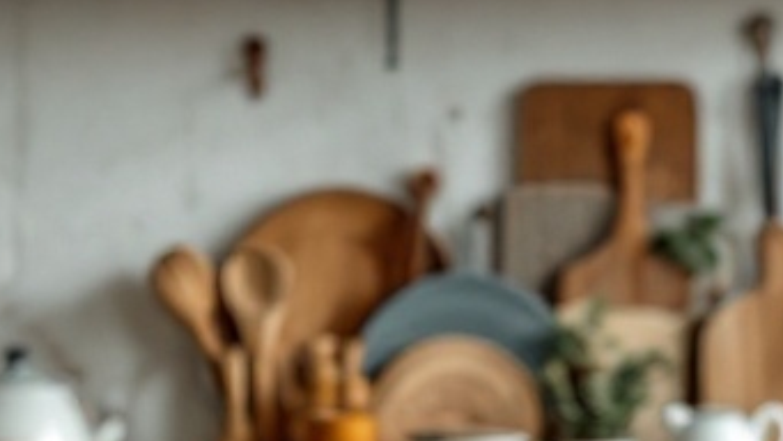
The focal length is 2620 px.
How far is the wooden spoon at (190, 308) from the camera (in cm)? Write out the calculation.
Edge pixels: (159, 256), (228, 348)
Physical size across the view ≈ 21.4 cm
Size in pixels = √((228 - 159)² + (348 - 256)²) = 115 px
Depth = focal length · physical size / size in pixels = 2620 · 21.4 / 115 = 487.5 cm
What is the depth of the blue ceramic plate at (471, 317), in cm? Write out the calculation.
Edge pixels: (361, 330), (555, 323)
Physical size across the view ≈ 36.1 cm
Size in pixels = √((555 - 361)² + (330 - 323)²) = 194 px
Depth = focal length · physical size / size in pixels = 2620 · 36.1 / 194 = 487.5 cm
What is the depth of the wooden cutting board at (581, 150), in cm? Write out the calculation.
Edge pixels: (511, 142), (697, 142)
Physical size across the view ≈ 34.7 cm
Size in pixels = 697 - 511 = 186 px
Depth = focal length · physical size / size in pixels = 2620 · 34.7 / 186 = 488.8 cm
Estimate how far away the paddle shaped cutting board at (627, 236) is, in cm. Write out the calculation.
Edge pixels: (628, 107), (622, 308)
Physical size across the view ≈ 37.4 cm
Size in pixels = √((628 - 622)² + (308 - 107)²) = 201 px
Depth = focal length · physical size / size in pixels = 2620 · 37.4 / 201 = 487.5 cm
